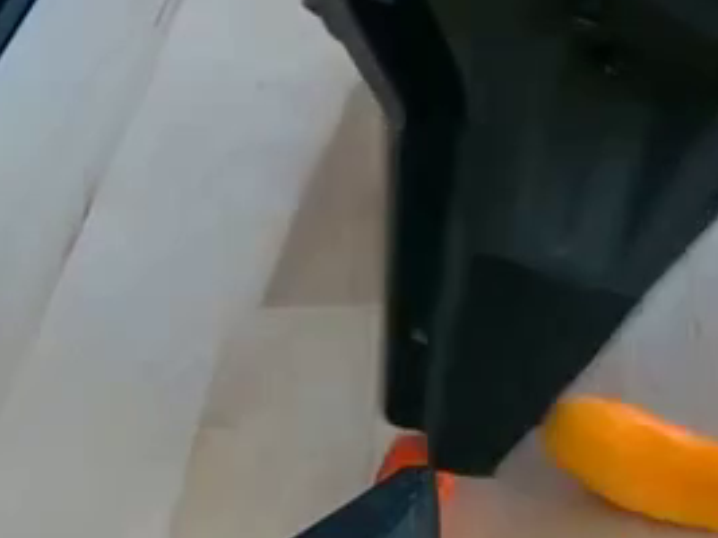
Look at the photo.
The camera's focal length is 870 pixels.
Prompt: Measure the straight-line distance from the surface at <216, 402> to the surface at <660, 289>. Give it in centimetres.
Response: It comes to 9.7 centimetres.

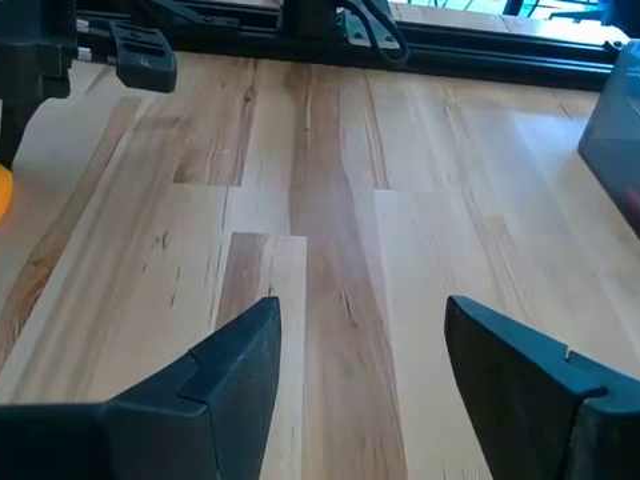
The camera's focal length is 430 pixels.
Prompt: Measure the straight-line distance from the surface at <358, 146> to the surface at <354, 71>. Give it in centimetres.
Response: It comes to 11.7 centimetres.

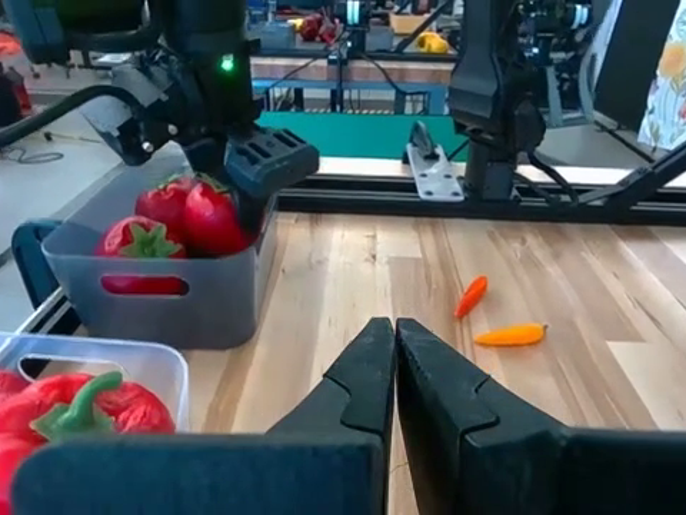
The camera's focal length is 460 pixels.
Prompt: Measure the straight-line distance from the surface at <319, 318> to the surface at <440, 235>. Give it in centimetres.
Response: It comes to 18.6 centimetres.

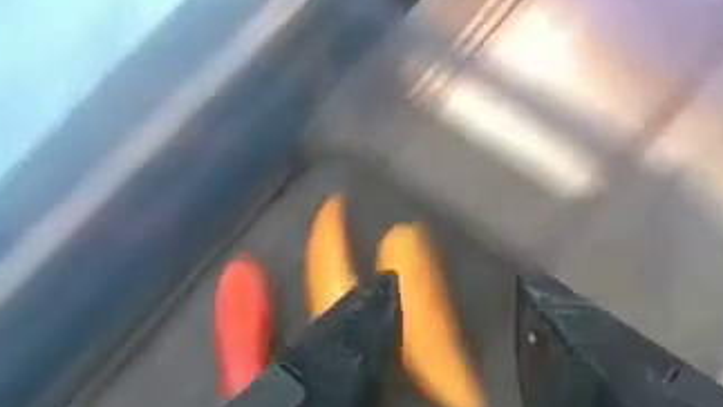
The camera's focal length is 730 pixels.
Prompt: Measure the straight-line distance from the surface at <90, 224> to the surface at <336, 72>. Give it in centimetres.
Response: It comes to 9.0 centimetres.

